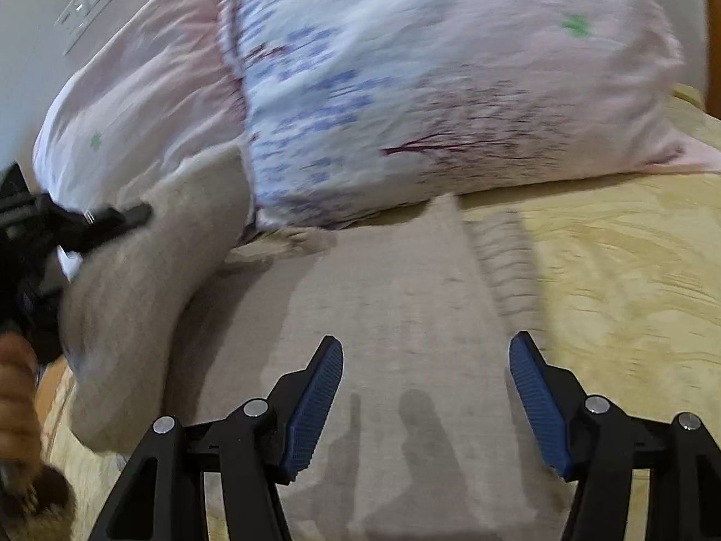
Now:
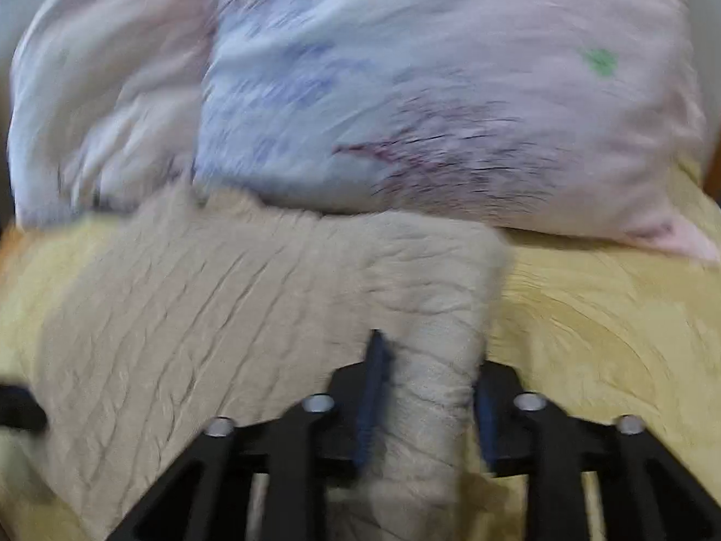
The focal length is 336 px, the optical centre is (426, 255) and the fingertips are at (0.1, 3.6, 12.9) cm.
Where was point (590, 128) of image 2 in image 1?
[584, 81]
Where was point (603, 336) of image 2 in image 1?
[644, 246]
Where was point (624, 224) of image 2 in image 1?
[639, 155]
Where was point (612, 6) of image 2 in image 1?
out of view
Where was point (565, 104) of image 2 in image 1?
[558, 68]
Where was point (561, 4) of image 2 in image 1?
out of view
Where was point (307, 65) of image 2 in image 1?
[339, 93]
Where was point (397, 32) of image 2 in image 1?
[408, 48]
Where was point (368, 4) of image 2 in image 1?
[377, 31]
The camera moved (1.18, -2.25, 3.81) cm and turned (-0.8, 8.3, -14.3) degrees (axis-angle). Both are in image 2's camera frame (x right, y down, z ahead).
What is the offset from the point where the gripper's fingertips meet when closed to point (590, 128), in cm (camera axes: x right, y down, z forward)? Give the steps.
Match in image 1: (584, 81)
Lens distortion: too large to triangulate
Estimated depth ≈ 17.6 cm
Right of the camera ≈ 10.0 cm
Down from the camera ≈ -7.7 cm
From the fingertips = (right, down, depth) − fingertips = (10.0, -7.7, 17.6) − (0.1, 3.6, 12.9) = (9.9, -11.3, 4.7) cm
Is that point where the fingertips would close? no
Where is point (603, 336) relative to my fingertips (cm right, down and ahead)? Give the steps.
Match in image 1: (644, 246)
Lens distortion: large, but it has little effect on this depth
With the camera's turn undone = (644, 246) rotated by (0.8, -8.3, 14.3) degrees = (577, 286)
Shift in y = 286 − 336 = -50 px
Pixels from centre = 286 − 255 = 31 px
Depth = (focal length × move down − pixels from centre × move ahead) / shift = (336 × (-2.25) − 31 × 3.81) / (-50) = (-756 − 118.11) / (-50) = -874.11 / (-50) = 17.5 cm
Right of the camera ≈ 10.5 cm
Down from the camera ≈ 4.8 cm
From the fingertips = (right, down, depth) − fingertips = (10.5, 4.8, 17.5) − (0.1, 3.6, 12.9) = (10.4, 1.2, 4.6) cm
Is that point where the fingertips would close? no
